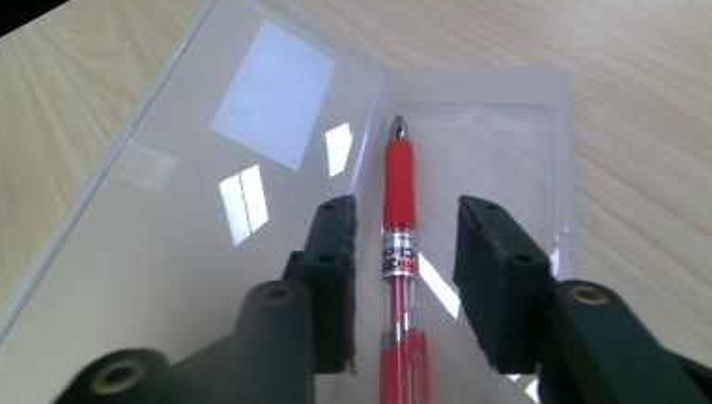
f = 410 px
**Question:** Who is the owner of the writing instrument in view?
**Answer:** The photo does not show who owns it.

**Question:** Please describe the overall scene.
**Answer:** A red pen with a silver tip lies inside a clear plastic container on a light wood-grain surface. Two black gripper fingers extend into view from the bottom, one on either side of the pen. Bright reflections are visible on the plastic.

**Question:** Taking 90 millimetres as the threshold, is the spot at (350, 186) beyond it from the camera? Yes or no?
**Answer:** yes

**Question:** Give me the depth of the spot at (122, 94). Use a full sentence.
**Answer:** Looking through the camera, the spot at (122, 94) is about 243 millimetres away.

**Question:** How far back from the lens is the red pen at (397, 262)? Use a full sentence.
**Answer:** In this image, the depth of the red pen at (397, 262) is roughly 135 millimetres.

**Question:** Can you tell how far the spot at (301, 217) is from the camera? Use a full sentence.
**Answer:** From the lens, the spot at (301, 217) is about 140 millimetres away.

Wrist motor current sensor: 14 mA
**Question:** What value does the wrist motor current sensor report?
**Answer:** 14 mA

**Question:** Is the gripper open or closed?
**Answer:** The gripper is open.

